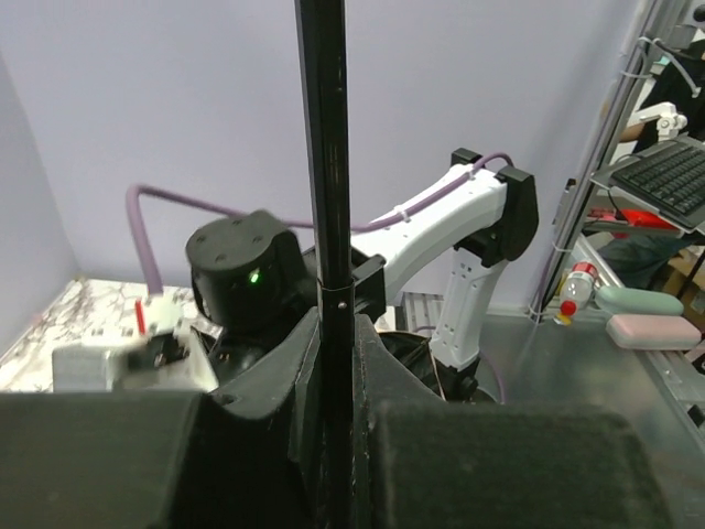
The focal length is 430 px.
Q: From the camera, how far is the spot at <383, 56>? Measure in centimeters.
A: 69.9cm
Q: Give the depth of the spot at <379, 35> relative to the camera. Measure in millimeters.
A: 680mm
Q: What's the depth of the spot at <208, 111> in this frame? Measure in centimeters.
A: 76.6cm
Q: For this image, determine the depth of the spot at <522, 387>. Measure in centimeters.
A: 80.2cm
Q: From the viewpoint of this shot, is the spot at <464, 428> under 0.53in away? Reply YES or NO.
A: NO
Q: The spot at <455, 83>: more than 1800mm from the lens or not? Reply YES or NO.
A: NO
